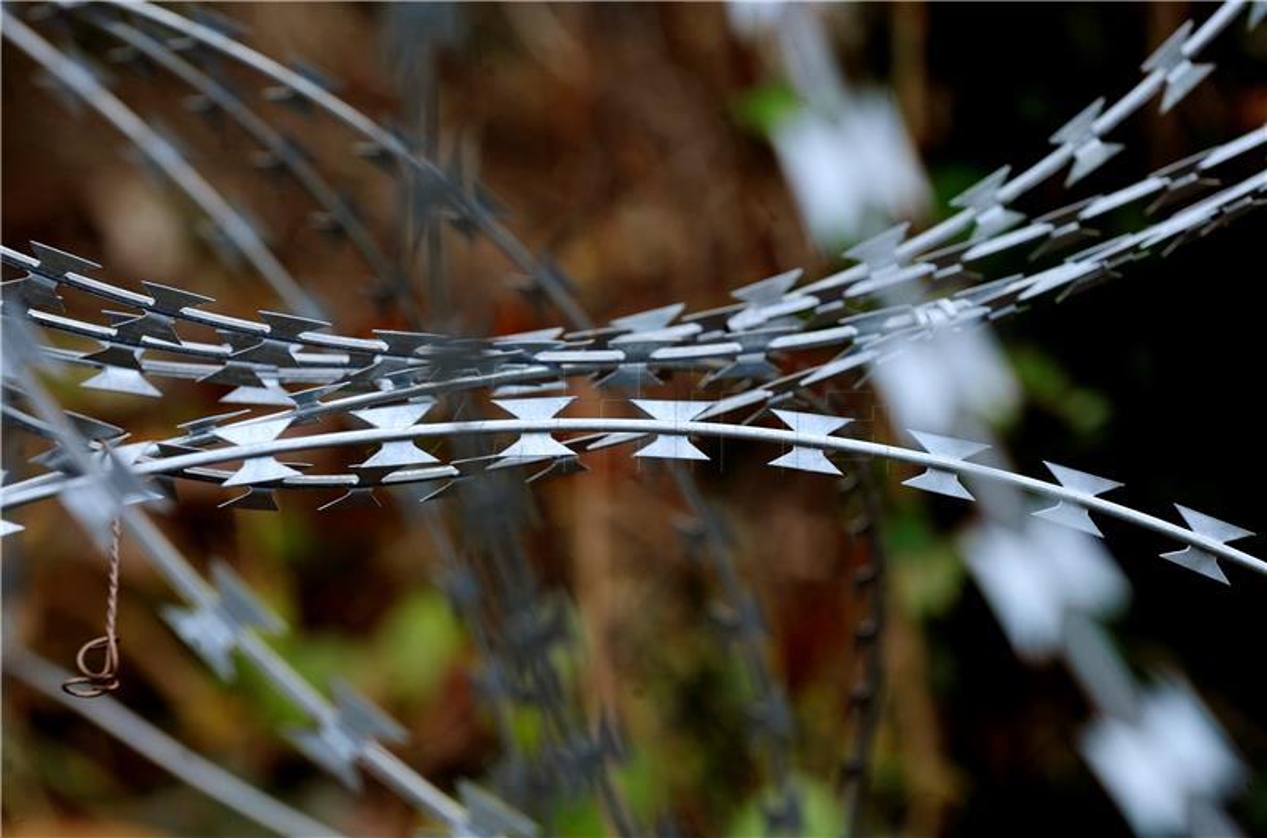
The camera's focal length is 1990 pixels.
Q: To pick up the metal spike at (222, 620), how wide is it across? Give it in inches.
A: Around 0.7in, I'd say.
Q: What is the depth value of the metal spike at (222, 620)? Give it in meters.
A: Estimated at 0.413m.
